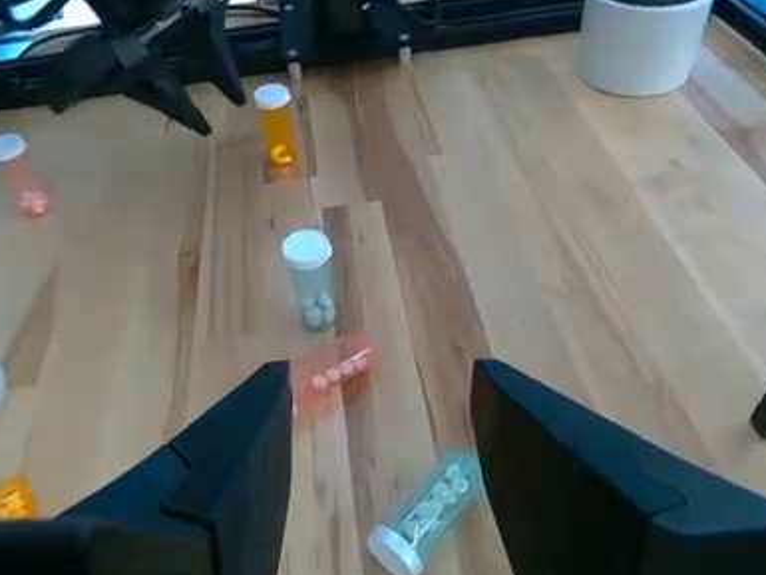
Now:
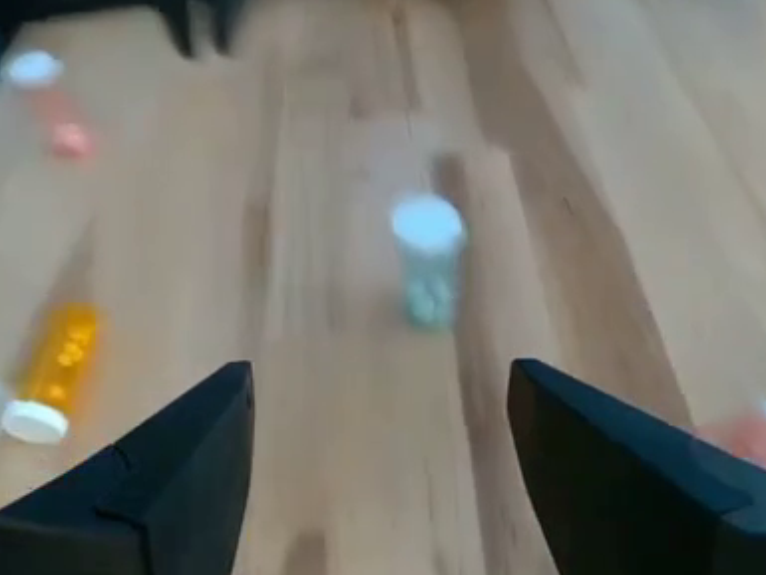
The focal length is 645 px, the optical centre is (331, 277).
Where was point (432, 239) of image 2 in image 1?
[309, 257]
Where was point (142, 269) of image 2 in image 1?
[96, 299]
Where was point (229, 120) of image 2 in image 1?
[167, 185]
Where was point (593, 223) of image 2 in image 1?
[441, 252]
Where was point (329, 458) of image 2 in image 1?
hidden
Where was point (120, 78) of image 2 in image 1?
[76, 155]
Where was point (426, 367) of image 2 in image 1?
[315, 357]
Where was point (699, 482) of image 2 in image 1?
on the gripper
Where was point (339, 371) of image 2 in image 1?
[250, 363]
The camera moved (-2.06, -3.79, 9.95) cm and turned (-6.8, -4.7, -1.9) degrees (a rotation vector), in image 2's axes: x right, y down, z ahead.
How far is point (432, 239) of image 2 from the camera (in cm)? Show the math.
Same point in image 1: (309, 257)
Lens distortion: small
With the camera's turn undone = (309, 257) rotated by (6.8, 4.7, 1.9) degrees = (364, 180)
Parallax in x = 364 - 432 = -68 px
Pixels from centre = 364 - 331 = 33 px
Depth = (focal length × move right - pixels from centre × move ahead) / parallax = (645 × (-2.06) - 33 × 9.95) / (-68) = (-1328.7 - 328.35) / (-68) = -1657.05 / (-68) = 24.4 cm
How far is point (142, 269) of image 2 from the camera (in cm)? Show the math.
Same point in image 1: (96, 299)
Lens distortion: small
With the camera's turn undone = (96, 299) rotated by (6.8, 4.7, 1.9) degrees = (154, 216)
Parallax in y = 216 - 269 = -53 px
Pixels from centre = 216 - 277 = -61 px
Depth = (focal length × move down - pixels from centre × move ahead) / parallax = (645 × (-3.79) - (-61) × 9.95) / (-53) = (-2444.55 - (-606.95)) / (-53) = -1837.6 / (-53) = 34.7 cm
